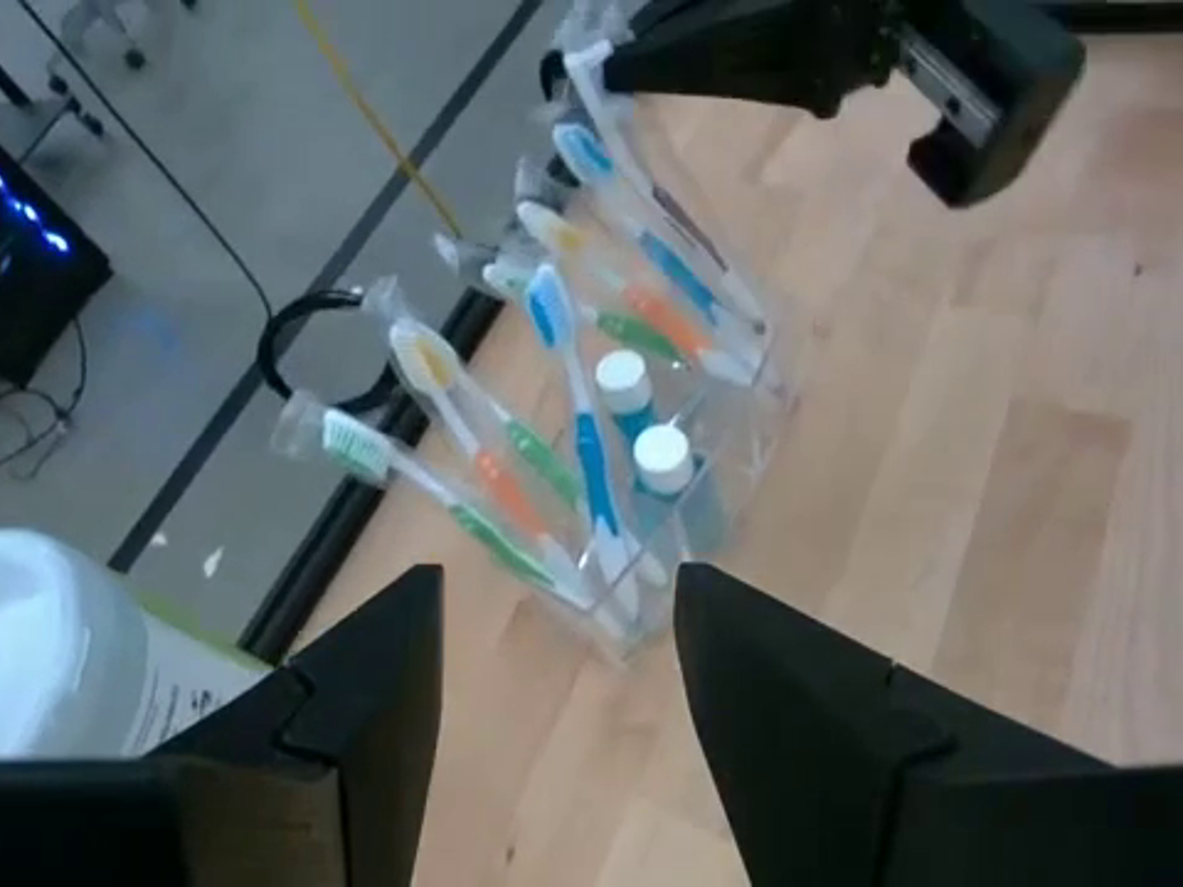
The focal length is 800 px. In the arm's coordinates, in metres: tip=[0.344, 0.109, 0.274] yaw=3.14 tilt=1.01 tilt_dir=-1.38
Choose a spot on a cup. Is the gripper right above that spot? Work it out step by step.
Cup: at (691, 513)
Going straight down, the gripper lands at: (715, 885)
Offset right in the image ≈ 0.017 m, ignoring height (the point only appears left of the landing spot because of the viewpoint)
Offset up in the image ≈ 0.147 m
Image right, in the arm's axes = (cos(yaw), sin(yaw)) = (cos(3.14), sin(3.14)) = (-1.000, 0.002)
Image up, in the arm's axes = (-sin(yaw), cos(yaw)) = (-0.002, -1.000)
Move = offset right × image right + offset up × image up = 0.017 × (-1.000, 0.002) + 0.147 × (-0.002, -1.000) = (-0.017, -0.147) m
New position = tip + move = (0.344, 0.109) + (-0.017, -0.147) = (0.327, -0.038) m
Distance to move = √((-0.017)² + (-0.147)²) = 0.148 m
Lined up (within 0.02 m)? 0.148 ≥ 0.02, so no
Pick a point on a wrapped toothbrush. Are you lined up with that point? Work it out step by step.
Wrapped toothbrush: at (595, 158)
Going straight down, the gripper lands at: (715, 885)
Offset right in the image ≈ 0.006 m, ignoring height (the point only appears left of the landing spot because of the viewpoint)
Offset up in the image ≈ 0.254 m
Image right, in the arm's axes = (cos(yaw), sin(yaw)) = (cos(3.14), sin(3.14)) = (-1.000, 0.002)
Image up, in the arm's axes = (-sin(yaw), cos(yaw)) = (-0.002, -1.000)
Move = offset right × image right + offset up × image up = 0.006 × (-1.000, 0.002) + 0.254 × (-0.002, -1.000) = (-0.007, -0.254) m
New position = tip + move = (0.344, 0.109) + (-0.007, -0.254) = (0.337, -0.145) m
Distance to move = √((-0.007)² + (-0.254)²) = 0.254 m
Lined up (within 0.02 m)? 0.254 ≥ 0.02, so no
